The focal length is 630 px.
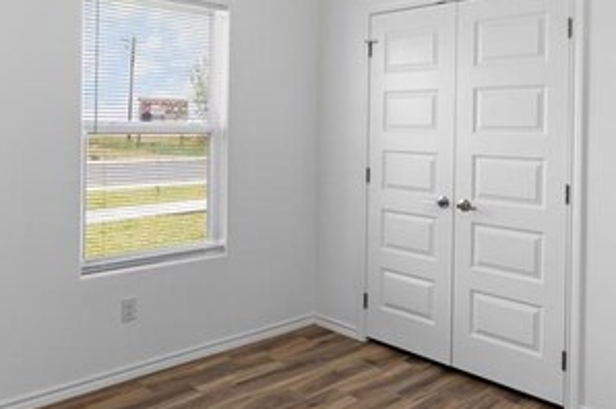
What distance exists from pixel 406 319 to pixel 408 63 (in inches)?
60.6

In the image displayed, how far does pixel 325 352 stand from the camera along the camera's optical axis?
13.1 feet

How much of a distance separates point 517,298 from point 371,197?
110 cm

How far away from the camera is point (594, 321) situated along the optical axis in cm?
310

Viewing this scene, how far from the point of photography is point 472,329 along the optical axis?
11.8 ft

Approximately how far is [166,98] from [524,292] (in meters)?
2.19

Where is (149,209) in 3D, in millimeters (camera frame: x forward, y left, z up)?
(3582, 897, -20)

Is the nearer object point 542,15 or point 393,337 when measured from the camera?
point 542,15

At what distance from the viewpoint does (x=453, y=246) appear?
11.9ft

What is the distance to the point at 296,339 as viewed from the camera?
4175mm

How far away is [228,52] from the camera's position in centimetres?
372

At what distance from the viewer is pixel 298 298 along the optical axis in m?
4.36

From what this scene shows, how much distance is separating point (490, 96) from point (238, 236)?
170cm

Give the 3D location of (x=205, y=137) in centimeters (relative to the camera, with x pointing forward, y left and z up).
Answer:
(380, 62, 42)

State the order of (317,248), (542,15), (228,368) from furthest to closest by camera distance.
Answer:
(317,248)
(228,368)
(542,15)

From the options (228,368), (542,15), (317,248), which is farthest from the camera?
(317,248)

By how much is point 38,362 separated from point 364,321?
1967 millimetres

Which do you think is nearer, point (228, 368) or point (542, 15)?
point (542, 15)

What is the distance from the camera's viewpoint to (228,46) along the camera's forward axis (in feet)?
12.2

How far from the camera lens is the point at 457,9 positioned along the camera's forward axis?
3.44m

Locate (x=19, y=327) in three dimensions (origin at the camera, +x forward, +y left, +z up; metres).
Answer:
(3.04, 1.36, -0.57)

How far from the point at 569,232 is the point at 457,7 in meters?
1.33
